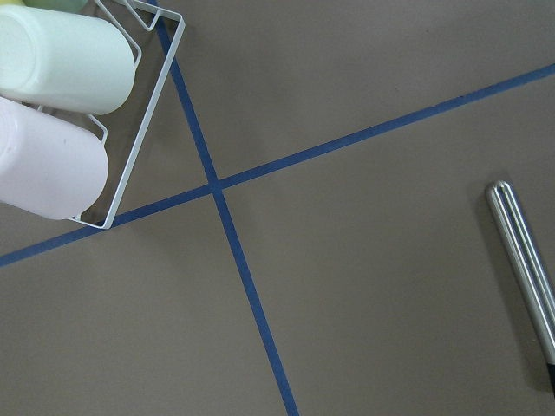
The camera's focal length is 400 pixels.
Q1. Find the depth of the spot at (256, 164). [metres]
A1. 0.398m

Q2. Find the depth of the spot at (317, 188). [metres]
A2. 0.396m

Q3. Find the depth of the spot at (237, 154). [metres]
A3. 0.399m

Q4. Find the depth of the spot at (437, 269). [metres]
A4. 0.389m

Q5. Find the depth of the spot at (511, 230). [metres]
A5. 0.378m

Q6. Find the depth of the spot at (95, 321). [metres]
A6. 0.381m

